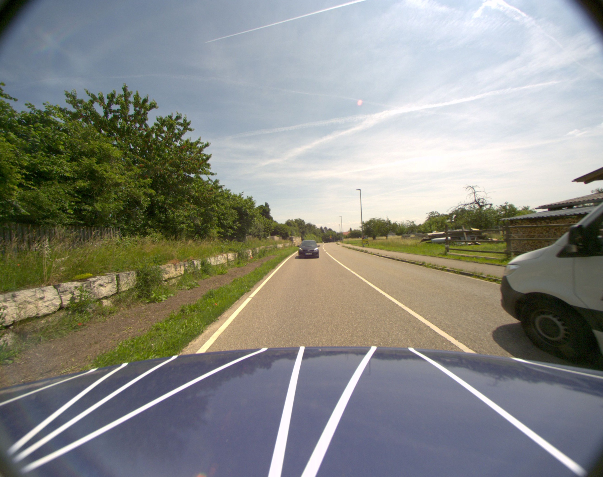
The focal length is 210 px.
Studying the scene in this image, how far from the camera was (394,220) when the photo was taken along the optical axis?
185 feet

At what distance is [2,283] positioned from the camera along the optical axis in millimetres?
3927

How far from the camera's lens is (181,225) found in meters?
11.2

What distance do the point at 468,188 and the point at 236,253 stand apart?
2905 centimetres

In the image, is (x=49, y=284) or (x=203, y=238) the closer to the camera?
(x=49, y=284)

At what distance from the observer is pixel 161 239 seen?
971 cm

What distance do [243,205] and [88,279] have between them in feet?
49.6

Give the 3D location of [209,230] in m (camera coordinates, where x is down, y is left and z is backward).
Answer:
(-0.71, 6.31, -14.38)

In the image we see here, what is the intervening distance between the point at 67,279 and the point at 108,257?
1.41 metres

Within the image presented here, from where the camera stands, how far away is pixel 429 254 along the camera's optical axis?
14.3 m

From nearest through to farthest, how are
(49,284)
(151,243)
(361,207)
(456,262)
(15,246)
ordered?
(49,284) → (15,246) → (151,243) → (456,262) → (361,207)

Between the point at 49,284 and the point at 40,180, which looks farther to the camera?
the point at 40,180

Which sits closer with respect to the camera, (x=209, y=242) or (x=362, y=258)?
(x=209, y=242)

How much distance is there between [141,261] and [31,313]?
316cm

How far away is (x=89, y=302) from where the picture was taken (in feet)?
15.5

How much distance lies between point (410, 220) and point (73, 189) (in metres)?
83.0

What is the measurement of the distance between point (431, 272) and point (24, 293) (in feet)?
40.9

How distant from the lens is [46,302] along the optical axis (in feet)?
13.1

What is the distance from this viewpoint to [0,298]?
12.0 feet

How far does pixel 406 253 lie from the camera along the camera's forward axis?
16321mm

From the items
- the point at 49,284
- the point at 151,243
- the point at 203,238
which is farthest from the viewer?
the point at 203,238

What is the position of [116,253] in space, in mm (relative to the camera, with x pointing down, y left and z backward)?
(388, 5970, -6776)

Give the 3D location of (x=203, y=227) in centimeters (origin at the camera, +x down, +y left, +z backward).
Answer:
(-87, 628, -1343)
